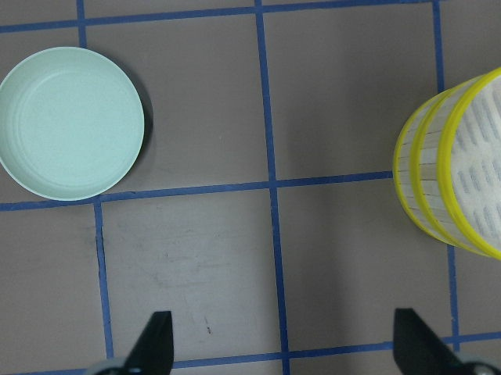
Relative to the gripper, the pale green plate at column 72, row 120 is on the left.
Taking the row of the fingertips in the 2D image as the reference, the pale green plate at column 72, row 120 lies above it.
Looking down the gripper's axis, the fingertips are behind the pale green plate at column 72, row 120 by 341 millimetres.
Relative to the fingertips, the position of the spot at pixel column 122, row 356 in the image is lower.
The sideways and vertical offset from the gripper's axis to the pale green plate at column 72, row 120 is 256 millimetres to the left and 114 millimetres up.
